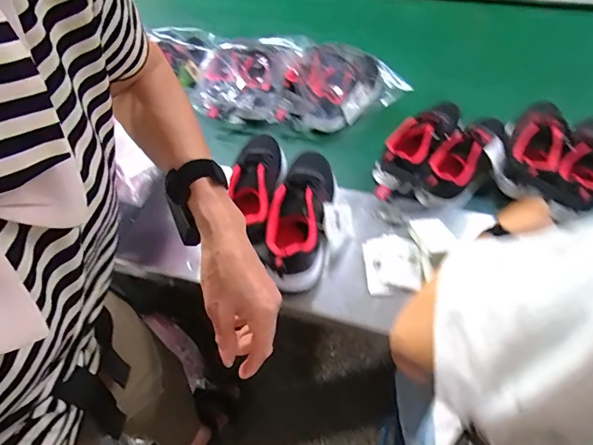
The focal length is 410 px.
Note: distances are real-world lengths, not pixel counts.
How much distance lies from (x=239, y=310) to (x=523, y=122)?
0.641 m

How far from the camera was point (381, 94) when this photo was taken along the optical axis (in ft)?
2.932

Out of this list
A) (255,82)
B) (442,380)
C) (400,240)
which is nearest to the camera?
(442,380)

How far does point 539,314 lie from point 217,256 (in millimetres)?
255

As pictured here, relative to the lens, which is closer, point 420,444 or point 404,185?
point 420,444

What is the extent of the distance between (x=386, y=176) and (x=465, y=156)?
13.1 cm

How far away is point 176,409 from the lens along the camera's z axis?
0.786 meters

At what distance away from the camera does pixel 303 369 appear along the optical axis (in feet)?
3.954

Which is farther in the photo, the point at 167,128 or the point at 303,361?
the point at 303,361

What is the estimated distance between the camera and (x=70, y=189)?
0.807 ft

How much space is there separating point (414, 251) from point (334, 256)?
4.77 inches

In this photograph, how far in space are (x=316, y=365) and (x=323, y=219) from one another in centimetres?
74.5

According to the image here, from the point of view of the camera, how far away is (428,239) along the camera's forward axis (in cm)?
59.7

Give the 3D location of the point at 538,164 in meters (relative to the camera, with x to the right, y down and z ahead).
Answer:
(0.393, -0.094, 0.666)

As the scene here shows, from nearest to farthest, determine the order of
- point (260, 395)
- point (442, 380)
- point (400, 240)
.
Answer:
point (442, 380) → point (400, 240) → point (260, 395)

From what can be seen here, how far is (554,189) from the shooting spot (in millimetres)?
632

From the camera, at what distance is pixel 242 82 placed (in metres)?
0.764

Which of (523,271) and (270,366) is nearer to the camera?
(523,271)

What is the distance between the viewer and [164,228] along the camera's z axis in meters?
0.644

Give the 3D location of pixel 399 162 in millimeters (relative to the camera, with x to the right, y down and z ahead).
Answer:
(172, -100, 686)

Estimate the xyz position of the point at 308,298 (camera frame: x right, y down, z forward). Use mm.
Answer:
(18, 113, 611)

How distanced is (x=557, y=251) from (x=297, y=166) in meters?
0.446

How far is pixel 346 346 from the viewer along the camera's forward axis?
3.991ft
